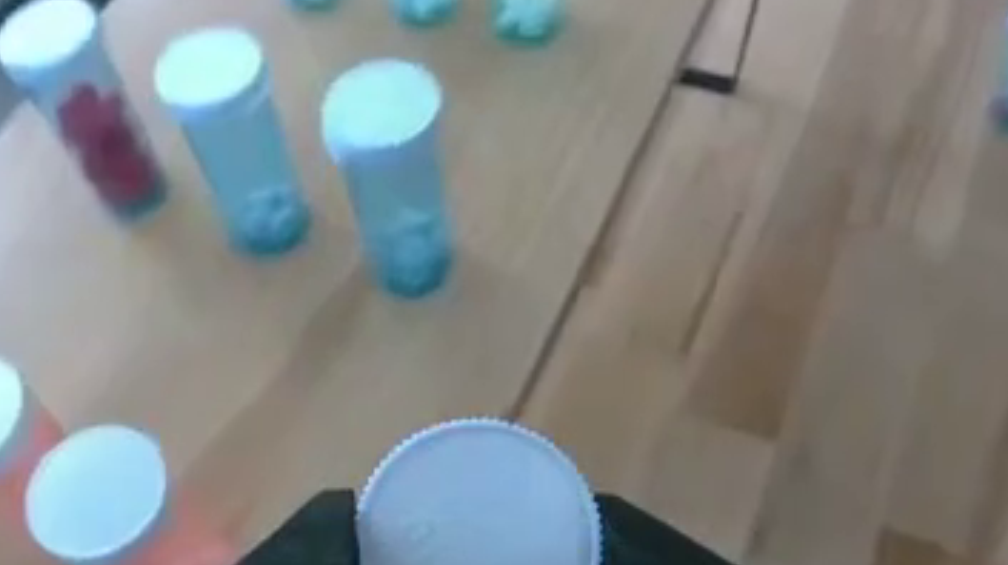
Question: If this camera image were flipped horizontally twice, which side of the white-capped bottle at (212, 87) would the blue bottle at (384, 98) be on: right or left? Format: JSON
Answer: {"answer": "right"}

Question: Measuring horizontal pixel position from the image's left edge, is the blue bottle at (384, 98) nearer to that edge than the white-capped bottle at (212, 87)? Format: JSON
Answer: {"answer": "no"}

